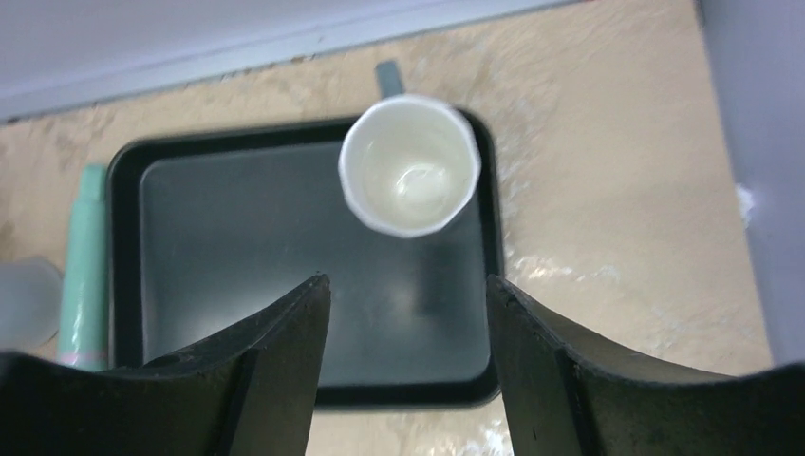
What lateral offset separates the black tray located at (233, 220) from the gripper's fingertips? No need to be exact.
16 cm left

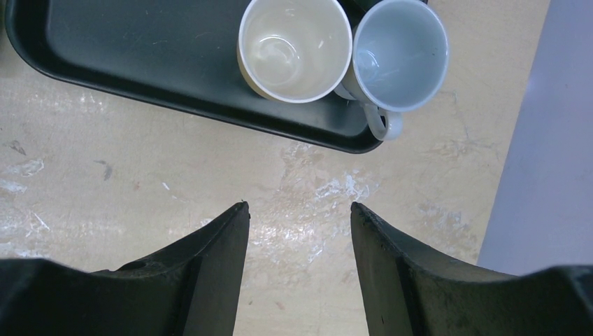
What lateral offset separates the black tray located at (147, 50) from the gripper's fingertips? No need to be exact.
14 cm left

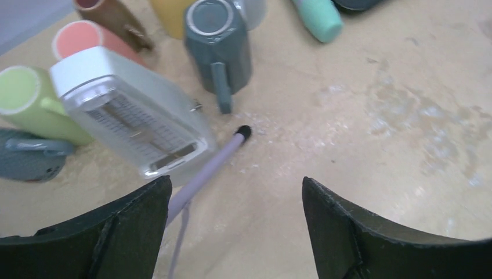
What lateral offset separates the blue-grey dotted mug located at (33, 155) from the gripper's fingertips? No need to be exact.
25 cm left

